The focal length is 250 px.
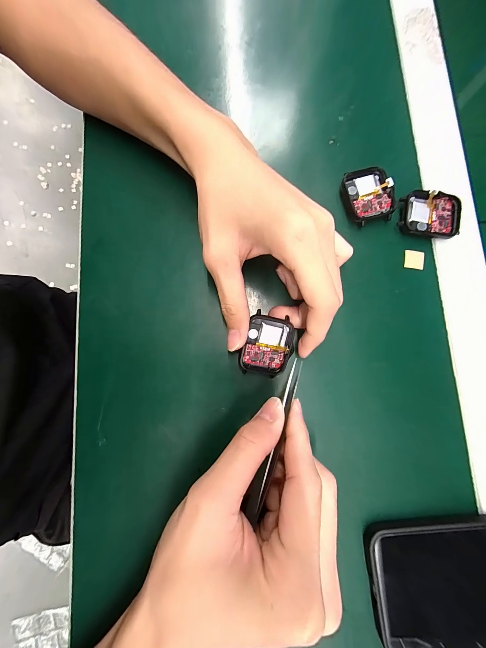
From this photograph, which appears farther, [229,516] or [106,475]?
[106,475]

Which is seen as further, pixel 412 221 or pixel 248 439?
pixel 412 221

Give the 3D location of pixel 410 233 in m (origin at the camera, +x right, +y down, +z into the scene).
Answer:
(0.138, -0.075, 0.207)

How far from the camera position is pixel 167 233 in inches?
8.35

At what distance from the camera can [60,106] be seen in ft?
3.60

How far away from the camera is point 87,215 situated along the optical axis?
218 millimetres

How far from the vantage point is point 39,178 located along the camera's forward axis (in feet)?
3.47

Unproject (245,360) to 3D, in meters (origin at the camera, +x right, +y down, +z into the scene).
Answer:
(0.002, 0.027, 0.190)

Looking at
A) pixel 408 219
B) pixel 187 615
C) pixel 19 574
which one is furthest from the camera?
pixel 19 574

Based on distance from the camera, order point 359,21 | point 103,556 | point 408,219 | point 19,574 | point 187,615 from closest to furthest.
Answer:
point 187,615 → point 103,556 → point 408,219 → point 359,21 → point 19,574

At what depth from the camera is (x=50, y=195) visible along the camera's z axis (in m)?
1.05

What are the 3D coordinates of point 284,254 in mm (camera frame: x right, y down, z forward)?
(24, -41, 147)

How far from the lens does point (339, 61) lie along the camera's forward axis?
590mm

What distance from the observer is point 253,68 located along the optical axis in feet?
2.21

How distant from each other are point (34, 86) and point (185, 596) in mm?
1773

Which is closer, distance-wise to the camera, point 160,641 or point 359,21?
point 160,641

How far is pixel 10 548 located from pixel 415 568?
1.24 metres

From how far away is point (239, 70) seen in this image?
66.9 cm

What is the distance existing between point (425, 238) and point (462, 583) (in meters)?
0.25

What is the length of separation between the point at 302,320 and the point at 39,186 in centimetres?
138.1

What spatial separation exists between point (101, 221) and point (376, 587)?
34.7 cm

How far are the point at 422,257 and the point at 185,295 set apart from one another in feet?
0.66

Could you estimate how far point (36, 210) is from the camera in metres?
1.03
